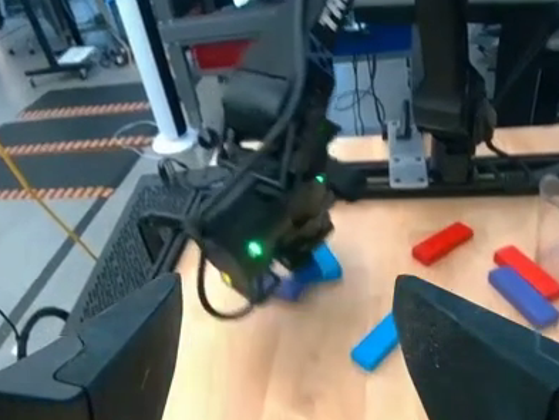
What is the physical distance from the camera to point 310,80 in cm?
32.7

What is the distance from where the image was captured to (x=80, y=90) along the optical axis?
11.983ft

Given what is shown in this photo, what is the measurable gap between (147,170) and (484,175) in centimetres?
211.4

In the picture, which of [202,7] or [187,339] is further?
[202,7]

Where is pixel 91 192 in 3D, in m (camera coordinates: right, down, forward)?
(-1.003, -0.091, 2.398)

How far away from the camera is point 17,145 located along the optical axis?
300.8 cm

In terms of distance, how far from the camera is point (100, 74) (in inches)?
151.72

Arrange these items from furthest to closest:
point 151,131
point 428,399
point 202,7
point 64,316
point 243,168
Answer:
point 151,131, point 202,7, point 64,316, point 243,168, point 428,399

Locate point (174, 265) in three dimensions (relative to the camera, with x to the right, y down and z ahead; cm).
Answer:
(-14.2, 7.5, 61.1)

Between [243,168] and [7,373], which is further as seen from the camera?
[243,168]

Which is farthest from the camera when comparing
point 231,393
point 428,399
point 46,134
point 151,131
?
point 46,134

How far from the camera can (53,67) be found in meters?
3.874

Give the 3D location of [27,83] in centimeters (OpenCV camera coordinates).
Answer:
(-226.1, -113.7, 399.9)

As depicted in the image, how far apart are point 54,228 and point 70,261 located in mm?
311

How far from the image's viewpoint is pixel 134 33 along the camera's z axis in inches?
93.20

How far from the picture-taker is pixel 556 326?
465 millimetres

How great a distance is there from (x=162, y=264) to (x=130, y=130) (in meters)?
2.527

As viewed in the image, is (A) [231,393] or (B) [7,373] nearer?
(B) [7,373]

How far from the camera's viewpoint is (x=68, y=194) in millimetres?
2433

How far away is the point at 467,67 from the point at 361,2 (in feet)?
1.735

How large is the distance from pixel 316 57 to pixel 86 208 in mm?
2217

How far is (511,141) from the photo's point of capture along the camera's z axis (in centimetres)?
72.5

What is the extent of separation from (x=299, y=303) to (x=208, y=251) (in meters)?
0.199
